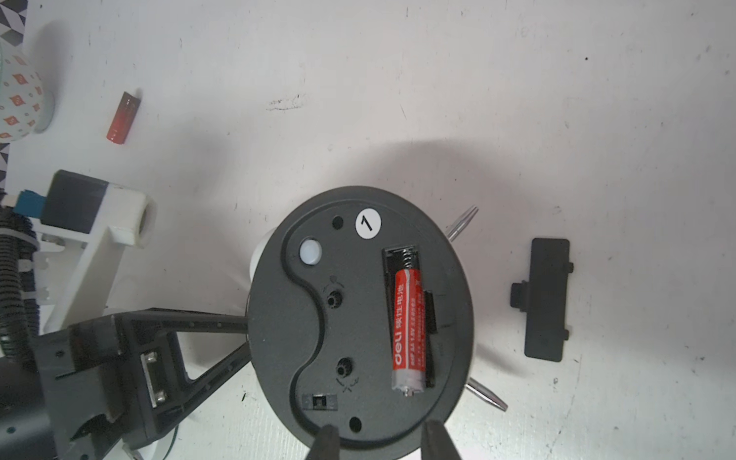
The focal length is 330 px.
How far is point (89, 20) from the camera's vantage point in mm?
400

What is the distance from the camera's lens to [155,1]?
0.346m

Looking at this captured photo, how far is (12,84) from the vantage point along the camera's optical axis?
36.4 cm

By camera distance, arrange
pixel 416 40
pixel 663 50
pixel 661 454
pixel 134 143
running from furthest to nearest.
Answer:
pixel 134 143 > pixel 416 40 > pixel 663 50 > pixel 661 454

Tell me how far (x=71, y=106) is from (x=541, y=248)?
51.7 cm

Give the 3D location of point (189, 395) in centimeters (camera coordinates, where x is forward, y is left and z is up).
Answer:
(17.8, 10.1, -8.8)

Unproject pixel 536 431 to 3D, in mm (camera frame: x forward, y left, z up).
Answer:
(159, -82, -92)

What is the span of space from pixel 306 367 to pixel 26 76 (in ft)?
1.571

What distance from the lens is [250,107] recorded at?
26.8 centimetres

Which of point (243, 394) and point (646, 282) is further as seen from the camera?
point (243, 394)

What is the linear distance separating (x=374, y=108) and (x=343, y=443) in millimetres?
181

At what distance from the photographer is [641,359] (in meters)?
0.148

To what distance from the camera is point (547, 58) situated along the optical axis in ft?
0.603

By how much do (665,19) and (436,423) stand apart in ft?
0.654

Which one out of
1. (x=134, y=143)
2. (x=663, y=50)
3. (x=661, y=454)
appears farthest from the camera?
(x=134, y=143)

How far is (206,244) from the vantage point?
0.878 feet

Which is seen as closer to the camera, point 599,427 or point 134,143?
point 599,427

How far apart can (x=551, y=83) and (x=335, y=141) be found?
0.128 metres

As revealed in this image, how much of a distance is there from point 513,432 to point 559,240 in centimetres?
9.2

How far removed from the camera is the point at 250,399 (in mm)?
231

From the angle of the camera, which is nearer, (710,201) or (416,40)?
(710,201)

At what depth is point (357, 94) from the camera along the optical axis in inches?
9.01

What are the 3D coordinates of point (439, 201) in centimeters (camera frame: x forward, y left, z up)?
(19.5, -4.1, 1.5)
